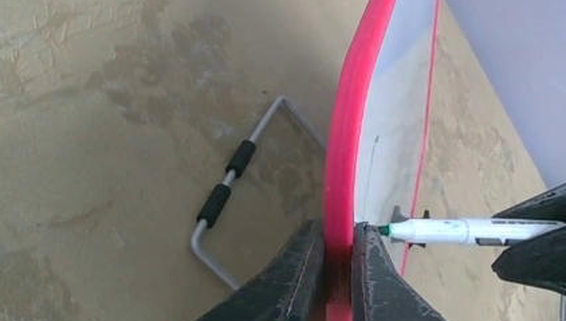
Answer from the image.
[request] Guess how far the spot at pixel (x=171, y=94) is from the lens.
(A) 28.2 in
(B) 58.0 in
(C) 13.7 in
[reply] C
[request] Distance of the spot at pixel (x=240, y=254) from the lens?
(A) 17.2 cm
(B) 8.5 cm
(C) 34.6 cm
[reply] C
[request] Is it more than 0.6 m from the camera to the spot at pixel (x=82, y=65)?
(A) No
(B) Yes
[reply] A
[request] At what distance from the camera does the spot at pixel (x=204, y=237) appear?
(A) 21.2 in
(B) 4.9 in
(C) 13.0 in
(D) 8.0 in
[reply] C
